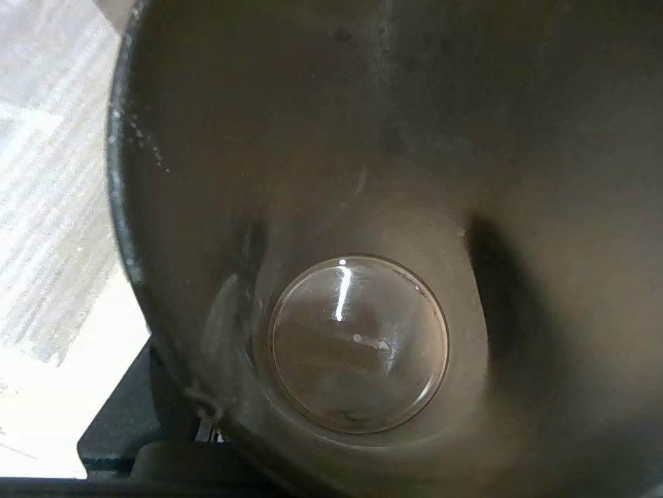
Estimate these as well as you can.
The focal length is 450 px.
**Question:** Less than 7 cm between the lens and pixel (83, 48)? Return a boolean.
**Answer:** false

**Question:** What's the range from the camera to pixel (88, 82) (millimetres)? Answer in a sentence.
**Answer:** The camera is separated from pixel (88, 82) by 165 mm.

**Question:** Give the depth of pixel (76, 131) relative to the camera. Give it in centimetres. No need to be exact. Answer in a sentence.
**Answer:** The camera is separated from pixel (76, 131) by 17 cm.

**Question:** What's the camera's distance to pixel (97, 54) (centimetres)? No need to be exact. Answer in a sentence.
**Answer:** The depth of pixel (97, 54) is 17 cm.

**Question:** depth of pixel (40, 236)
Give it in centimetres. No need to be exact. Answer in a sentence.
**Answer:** Pixel (40, 236) sits 17 cm from the camera.

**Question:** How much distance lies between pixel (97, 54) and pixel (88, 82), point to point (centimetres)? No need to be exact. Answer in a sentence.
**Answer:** From pixel (97, 54) to pixel (88, 82) it is 1 cm.

